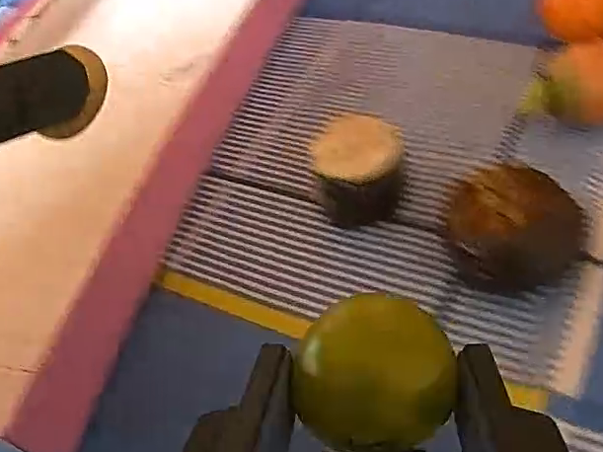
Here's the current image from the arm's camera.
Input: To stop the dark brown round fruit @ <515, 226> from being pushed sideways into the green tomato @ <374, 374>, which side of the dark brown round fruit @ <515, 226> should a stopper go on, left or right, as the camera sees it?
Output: left
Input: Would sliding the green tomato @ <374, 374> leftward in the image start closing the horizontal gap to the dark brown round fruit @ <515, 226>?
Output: no
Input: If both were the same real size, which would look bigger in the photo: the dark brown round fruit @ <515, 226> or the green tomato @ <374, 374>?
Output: the green tomato
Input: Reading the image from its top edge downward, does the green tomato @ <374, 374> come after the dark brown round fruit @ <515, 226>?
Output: yes
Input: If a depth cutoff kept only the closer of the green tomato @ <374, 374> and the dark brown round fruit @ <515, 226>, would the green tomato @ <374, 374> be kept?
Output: yes
